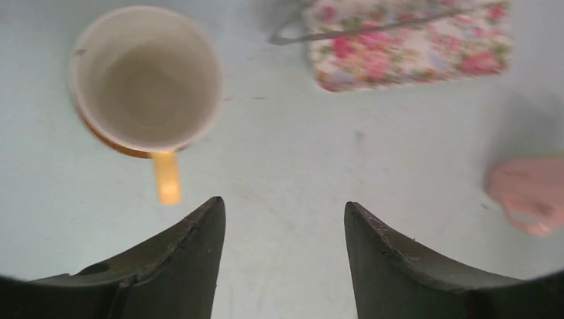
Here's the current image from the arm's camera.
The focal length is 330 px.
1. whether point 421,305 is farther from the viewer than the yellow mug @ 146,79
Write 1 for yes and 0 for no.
0
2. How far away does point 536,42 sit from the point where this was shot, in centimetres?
48.1 centimetres
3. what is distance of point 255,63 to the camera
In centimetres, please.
32.4 centimetres
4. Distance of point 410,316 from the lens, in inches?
2.8 inches
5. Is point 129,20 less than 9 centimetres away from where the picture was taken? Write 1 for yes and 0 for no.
0
